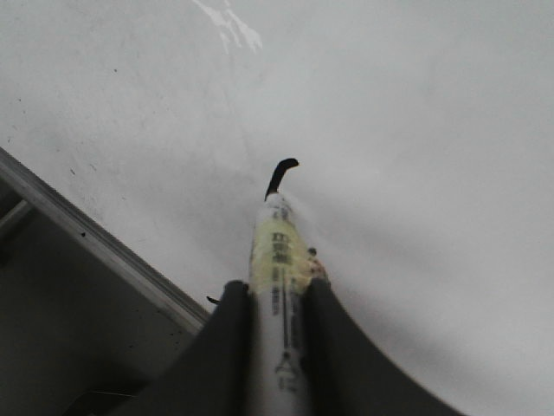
### What depth would a depth sensor at the camera report for the spot at pixel x=495, y=375? Tell me briefly.
About 17.9 cm.

### What depth would a depth sensor at the camera report for the spot at pixel x=215, y=392? Tell me briefly.
About 6.7 cm.

### What depth would a depth sensor at the camera report for the spot at pixel x=231, y=204? Tell me briefly.
About 21.8 cm.

### What depth would a depth sensor at the camera report for the spot at pixel x=324, y=380? Tell me briefly.
About 7.9 cm.

### What depth would a depth sensor at the camera report for the spot at pixel x=351, y=36? Tell me briefly.
About 17.4 cm.

